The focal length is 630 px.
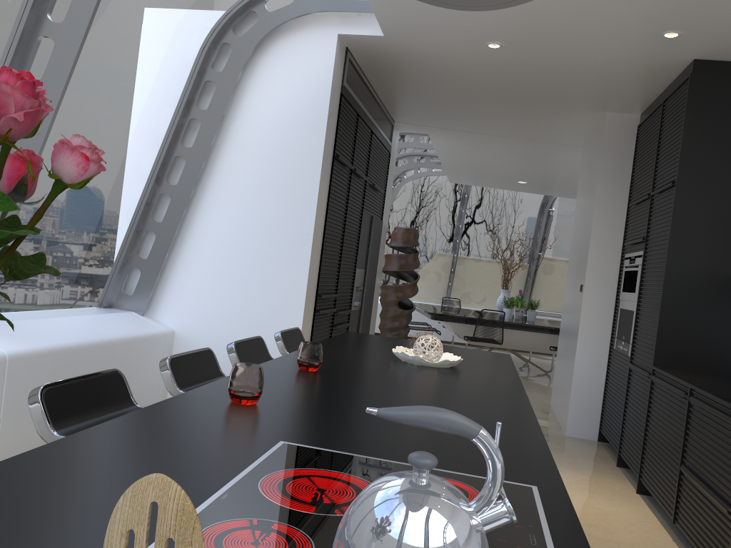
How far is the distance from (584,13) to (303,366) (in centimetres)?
275

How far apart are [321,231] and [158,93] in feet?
4.82

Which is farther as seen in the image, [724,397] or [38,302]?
[38,302]

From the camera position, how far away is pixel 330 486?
1171 millimetres

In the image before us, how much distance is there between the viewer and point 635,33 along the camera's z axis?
3886 millimetres

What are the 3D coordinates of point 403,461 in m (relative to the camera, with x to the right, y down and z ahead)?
(0.08, 0.41, 1.39)

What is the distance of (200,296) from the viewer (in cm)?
470

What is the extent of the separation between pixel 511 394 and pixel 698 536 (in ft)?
5.01

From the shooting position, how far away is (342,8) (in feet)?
14.5

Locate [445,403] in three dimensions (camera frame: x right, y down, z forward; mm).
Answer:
(262, 426, 2084)

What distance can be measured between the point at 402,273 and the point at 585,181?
8.63ft

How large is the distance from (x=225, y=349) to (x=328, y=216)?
1.25 m

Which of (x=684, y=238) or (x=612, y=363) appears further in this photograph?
(x=612, y=363)

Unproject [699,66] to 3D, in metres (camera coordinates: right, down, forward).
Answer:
(2.20, -1.36, 4.17)

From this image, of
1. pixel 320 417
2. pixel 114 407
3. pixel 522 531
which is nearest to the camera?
pixel 522 531

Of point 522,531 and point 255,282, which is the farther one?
point 255,282

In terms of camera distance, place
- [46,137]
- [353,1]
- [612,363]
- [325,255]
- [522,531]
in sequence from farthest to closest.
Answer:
1. [612,363]
2. [325,255]
3. [353,1]
4. [46,137]
5. [522,531]

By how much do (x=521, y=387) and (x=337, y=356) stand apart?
812mm

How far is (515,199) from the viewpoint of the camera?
39.8 feet

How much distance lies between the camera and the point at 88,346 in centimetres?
373

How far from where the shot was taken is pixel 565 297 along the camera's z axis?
6.93 metres

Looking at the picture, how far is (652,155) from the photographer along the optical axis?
494cm

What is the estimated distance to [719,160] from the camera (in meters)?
4.13
